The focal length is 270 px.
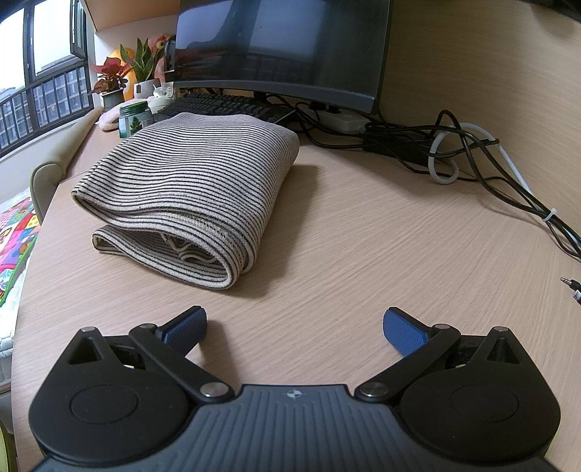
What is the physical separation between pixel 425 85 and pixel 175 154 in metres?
0.360

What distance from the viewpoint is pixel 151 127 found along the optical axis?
224 millimetres

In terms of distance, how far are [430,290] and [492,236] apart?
0.405ft

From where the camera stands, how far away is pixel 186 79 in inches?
23.31

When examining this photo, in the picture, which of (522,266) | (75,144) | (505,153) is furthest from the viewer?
(75,144)

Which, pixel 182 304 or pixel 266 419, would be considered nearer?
pixel 266 419

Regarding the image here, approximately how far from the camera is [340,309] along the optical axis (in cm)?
15.5

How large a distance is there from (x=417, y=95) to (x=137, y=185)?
1.297 ft

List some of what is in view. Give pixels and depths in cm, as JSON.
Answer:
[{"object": "folded striped garment", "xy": [189, 189], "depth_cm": 16.4}, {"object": "wooden table", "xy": [363, 236], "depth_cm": 21.3}]

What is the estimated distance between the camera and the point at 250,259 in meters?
0.163

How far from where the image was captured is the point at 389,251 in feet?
0.653

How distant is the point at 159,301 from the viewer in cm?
15.6

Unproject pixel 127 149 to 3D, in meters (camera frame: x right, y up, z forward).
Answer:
(-0.147, 0.087, 0.193)

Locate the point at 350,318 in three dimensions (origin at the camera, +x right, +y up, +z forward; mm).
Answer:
(31, -40, 149)

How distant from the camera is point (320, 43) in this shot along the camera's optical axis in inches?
8.57

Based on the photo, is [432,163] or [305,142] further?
[305,142]

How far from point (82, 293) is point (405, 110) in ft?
1.556

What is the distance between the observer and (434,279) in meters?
0.175
